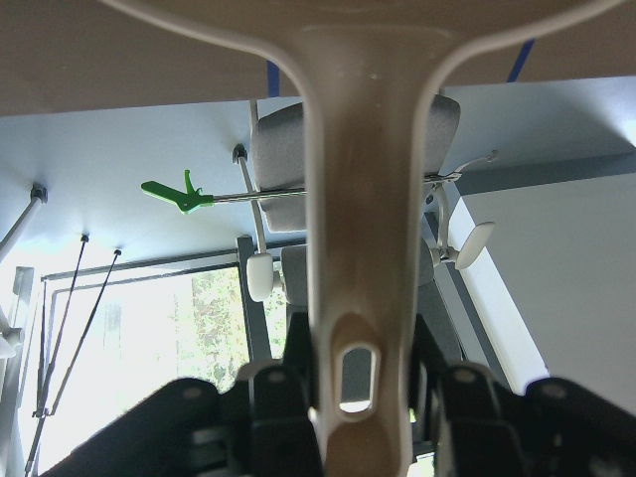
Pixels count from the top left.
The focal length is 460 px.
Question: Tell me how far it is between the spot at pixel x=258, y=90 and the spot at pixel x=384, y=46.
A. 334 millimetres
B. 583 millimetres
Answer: A.

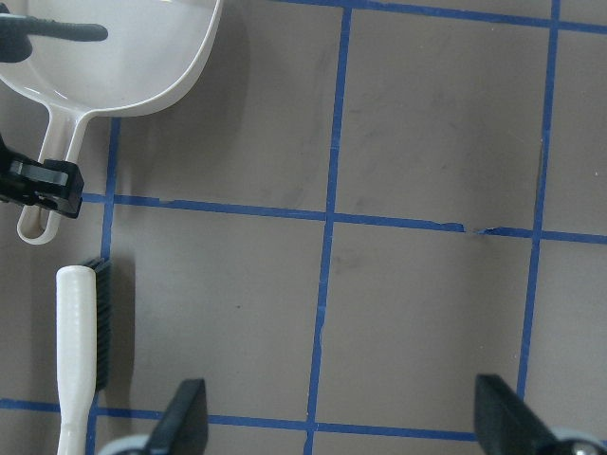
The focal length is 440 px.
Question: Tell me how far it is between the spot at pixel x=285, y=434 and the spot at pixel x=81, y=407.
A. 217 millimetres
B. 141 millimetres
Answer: A.

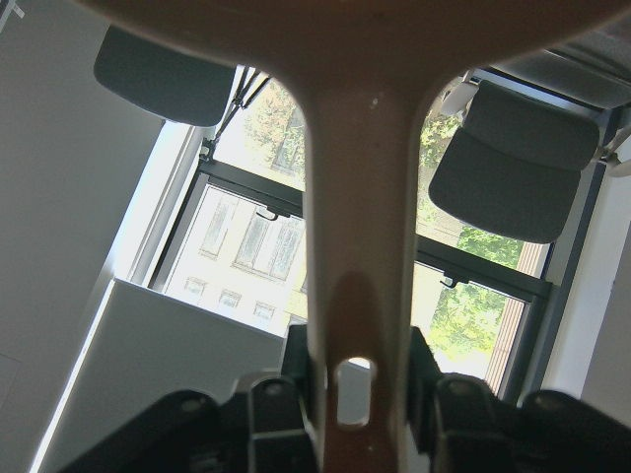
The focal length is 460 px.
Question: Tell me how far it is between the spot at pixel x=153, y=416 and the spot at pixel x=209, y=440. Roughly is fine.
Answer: 14 millimetres.

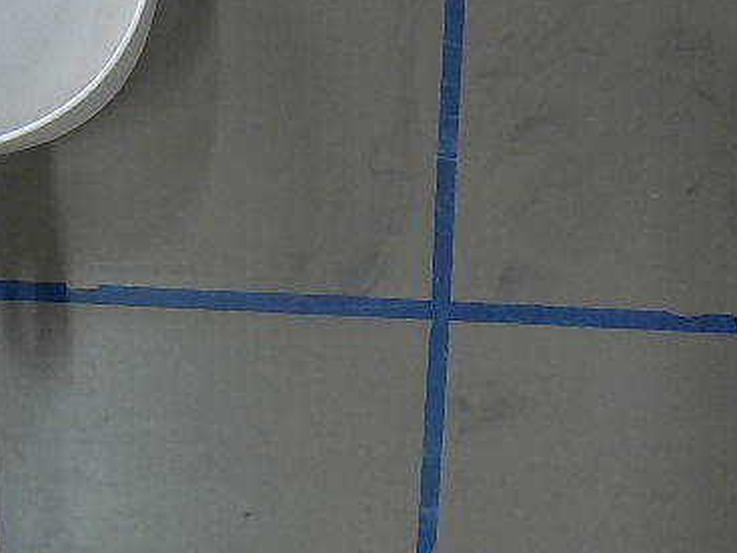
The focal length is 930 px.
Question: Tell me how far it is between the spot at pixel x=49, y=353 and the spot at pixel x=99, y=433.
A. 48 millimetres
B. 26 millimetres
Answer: A.

